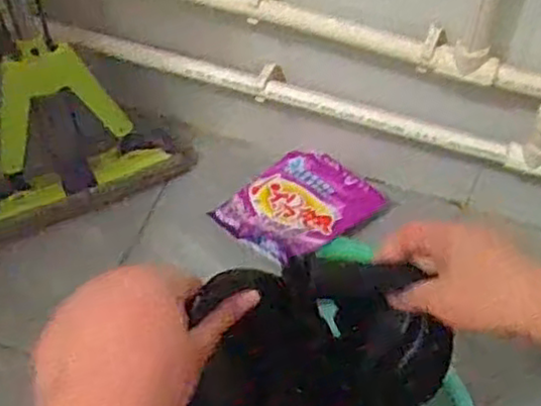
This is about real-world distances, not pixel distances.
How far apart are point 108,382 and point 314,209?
0.663 metres

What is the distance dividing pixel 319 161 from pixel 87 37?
35.2 centimetres

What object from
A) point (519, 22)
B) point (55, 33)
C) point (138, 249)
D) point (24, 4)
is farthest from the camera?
point (138, 249)

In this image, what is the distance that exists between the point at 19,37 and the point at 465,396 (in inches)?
24.01

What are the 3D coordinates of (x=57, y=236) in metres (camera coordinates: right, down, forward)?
(-0.281, 0.045, 0.957)

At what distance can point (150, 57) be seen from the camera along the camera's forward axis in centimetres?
92.0

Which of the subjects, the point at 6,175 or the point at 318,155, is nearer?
the point at 6,175

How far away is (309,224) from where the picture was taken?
94.4cm

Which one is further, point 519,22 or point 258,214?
point 258,214

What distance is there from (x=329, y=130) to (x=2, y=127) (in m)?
0.447

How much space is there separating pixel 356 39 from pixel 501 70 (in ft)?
0.528

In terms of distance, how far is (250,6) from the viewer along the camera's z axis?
2.652ft

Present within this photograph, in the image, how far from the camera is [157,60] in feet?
3.015

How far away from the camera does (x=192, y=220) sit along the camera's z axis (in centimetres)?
100.3

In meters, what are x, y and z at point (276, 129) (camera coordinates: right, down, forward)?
(0.009, -0.110, 1.079)

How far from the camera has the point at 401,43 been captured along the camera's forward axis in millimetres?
776

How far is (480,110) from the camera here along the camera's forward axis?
83.3 centimetres

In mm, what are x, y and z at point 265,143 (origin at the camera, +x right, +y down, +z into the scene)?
(-7, -89, 1081)

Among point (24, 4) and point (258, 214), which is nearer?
point (24, 4)

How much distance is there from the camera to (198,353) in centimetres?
36.1

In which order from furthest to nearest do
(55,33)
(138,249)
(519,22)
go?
(138,249), (55,33), (519,22)

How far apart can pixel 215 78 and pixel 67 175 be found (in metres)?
0.231

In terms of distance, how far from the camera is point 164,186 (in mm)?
992
